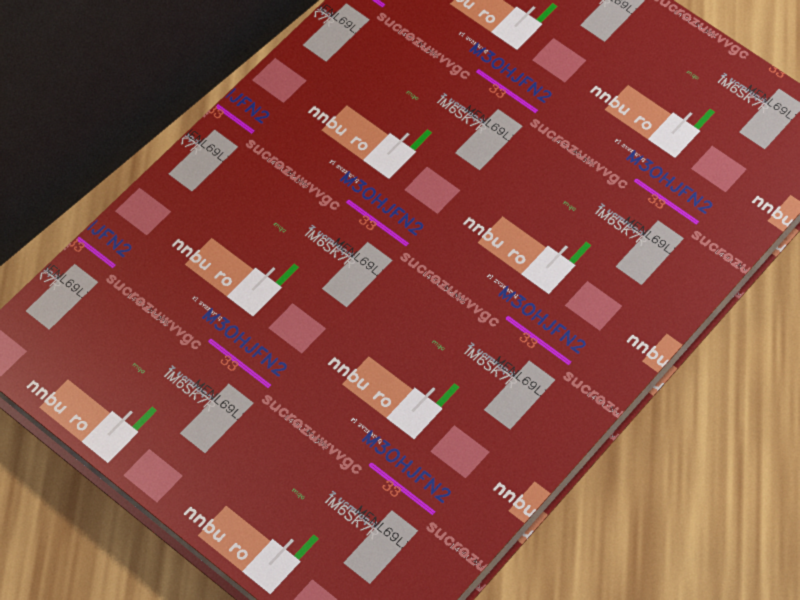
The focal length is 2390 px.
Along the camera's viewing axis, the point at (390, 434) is 58.6 centimeters out.
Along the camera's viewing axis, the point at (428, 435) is 58.6 centimeters out.
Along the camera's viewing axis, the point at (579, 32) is 64.3 centimeters out.
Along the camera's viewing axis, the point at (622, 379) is 59.3 centimeters out.
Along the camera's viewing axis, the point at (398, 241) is 61.2 centimeters out.
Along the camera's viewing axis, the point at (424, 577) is 56.8 centimeters out.
